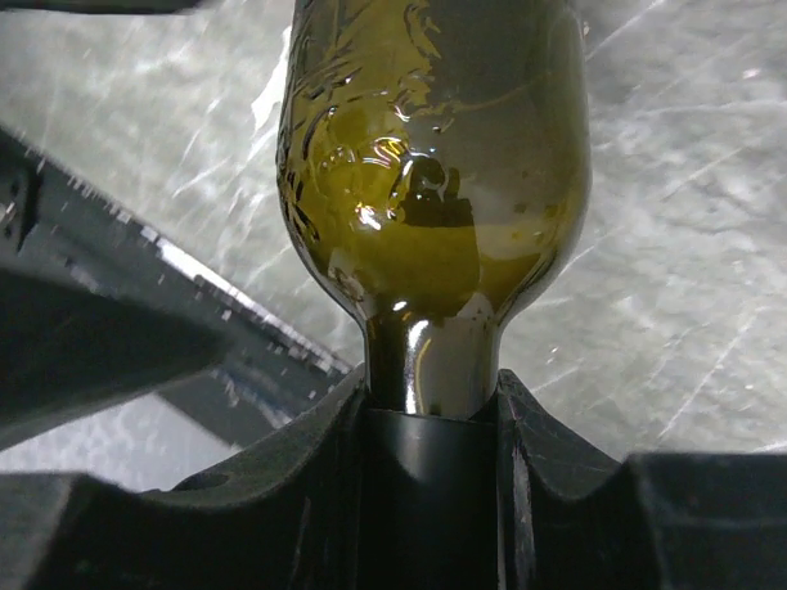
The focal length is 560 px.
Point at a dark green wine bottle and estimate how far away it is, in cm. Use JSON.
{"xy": [432, 157], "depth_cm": 10.4}
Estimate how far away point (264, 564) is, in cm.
6.2
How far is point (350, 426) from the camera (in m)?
0.107
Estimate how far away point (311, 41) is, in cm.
11.3
